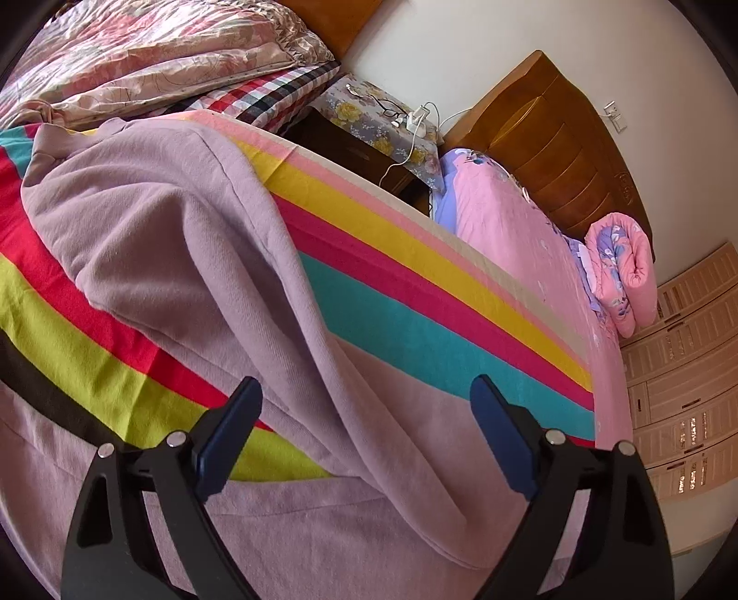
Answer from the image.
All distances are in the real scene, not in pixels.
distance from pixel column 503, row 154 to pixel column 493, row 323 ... 42.1 in
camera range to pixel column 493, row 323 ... 12.3 in
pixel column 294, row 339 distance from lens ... 5.8 in
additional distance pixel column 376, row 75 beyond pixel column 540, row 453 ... 35.1 in
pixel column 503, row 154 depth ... 40.1 in
